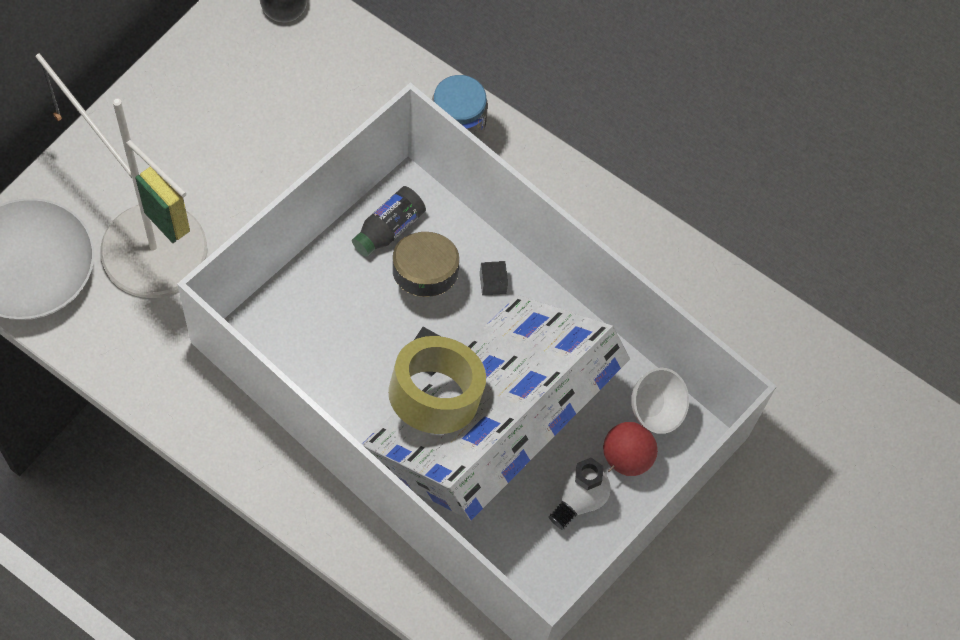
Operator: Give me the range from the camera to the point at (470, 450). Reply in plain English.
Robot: Roughly 1.95 metres.
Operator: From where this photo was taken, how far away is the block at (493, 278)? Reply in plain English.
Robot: Around 2.18 metres.
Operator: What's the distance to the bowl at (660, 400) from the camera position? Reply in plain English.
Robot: It's about 2.12 metres away.
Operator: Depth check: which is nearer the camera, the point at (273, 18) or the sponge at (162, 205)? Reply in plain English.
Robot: The closer one is the sponge at (162, 205).
